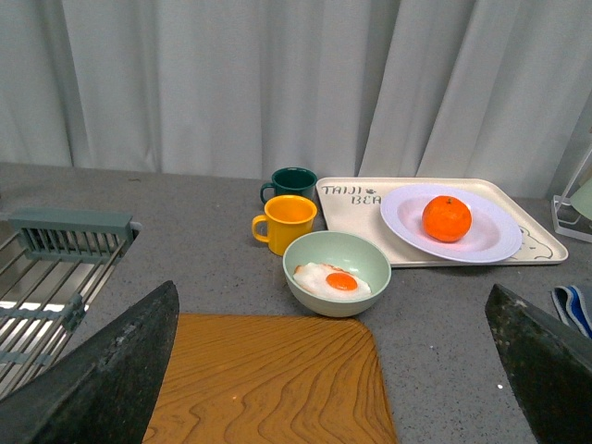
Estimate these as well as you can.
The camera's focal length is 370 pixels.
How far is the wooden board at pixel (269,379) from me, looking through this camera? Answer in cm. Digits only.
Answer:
36.9
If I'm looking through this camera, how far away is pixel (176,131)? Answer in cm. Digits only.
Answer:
71.2
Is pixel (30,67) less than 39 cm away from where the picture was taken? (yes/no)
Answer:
No.
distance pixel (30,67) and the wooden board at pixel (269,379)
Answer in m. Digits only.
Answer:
0.690
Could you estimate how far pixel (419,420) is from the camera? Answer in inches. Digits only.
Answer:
13.9
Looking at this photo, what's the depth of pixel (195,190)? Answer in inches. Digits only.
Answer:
28.1
